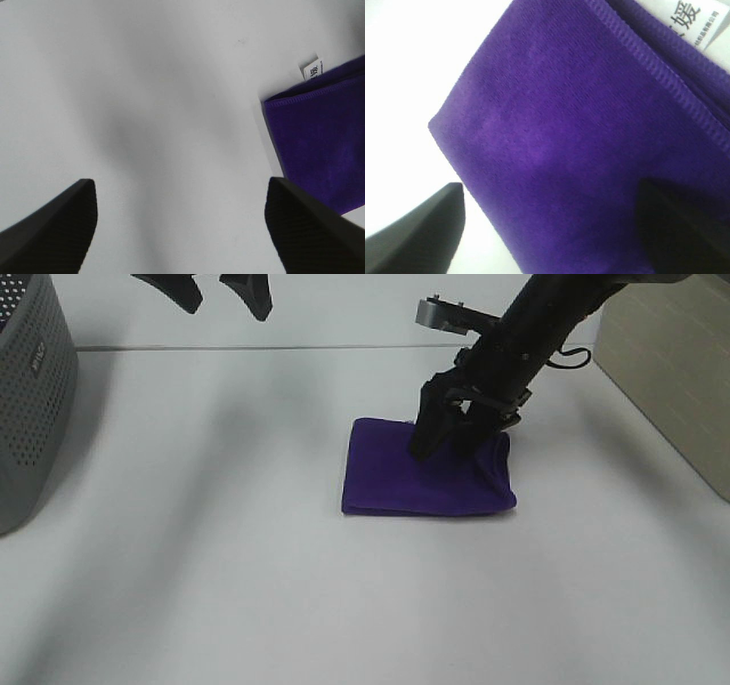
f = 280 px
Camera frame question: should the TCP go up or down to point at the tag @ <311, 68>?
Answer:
Up.
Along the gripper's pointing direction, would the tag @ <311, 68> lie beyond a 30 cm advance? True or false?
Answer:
False.
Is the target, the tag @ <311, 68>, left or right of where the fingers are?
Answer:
Right.
